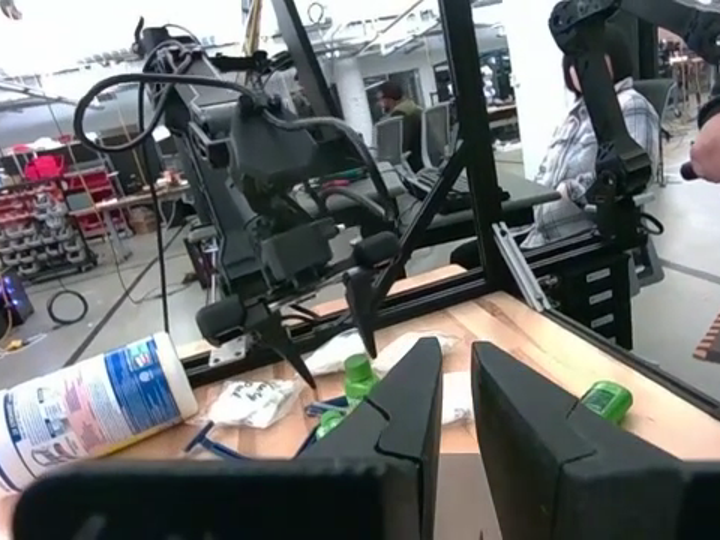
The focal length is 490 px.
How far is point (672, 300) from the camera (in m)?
2.392
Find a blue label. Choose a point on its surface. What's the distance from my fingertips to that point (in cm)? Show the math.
Where the fingertips would meet: pixel (455, 359), depth: about 11.0 cm
Blue label: pixel (138, 381), depth: about 52.2 cm
Forward = object depth - fingertip depth = 52.2 - 11.0 = 41.2 cm
Right of the fingertips: about -30.5 cm
Down from the fingertips: about 9.7 cm
Distance = sqrt(forward^2 + right^2 + down^2) = sqrt(41.2^2 + (-30.5)^2 + 9.7^2) = 52.2 cm
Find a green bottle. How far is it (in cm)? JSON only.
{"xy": [354, 369], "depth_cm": 42.7}
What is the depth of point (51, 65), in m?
4.104
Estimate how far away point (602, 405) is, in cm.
41.5
